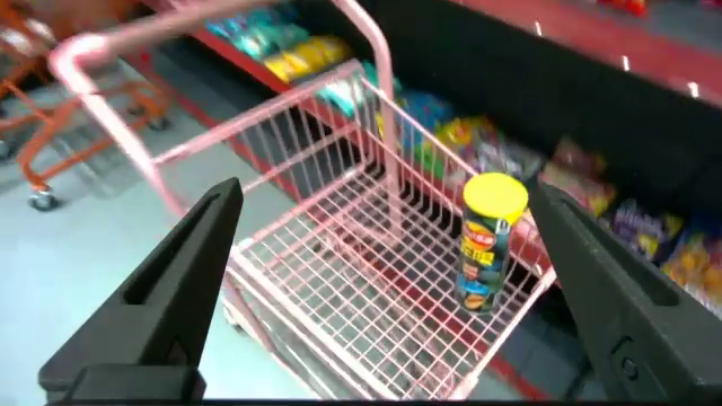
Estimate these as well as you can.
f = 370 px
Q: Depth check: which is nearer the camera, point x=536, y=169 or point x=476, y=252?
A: Point x=476, y=252, it seems.
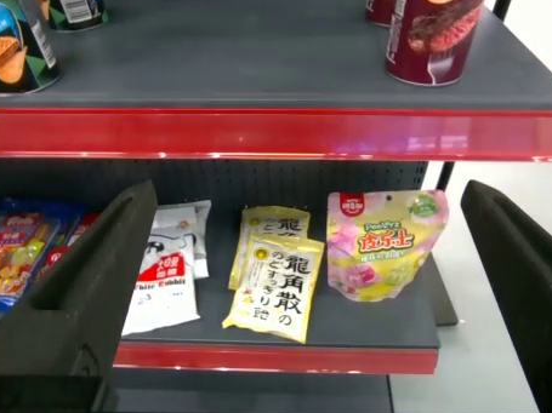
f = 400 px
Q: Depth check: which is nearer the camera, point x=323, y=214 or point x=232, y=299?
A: Point x=232, y=299, it seems.
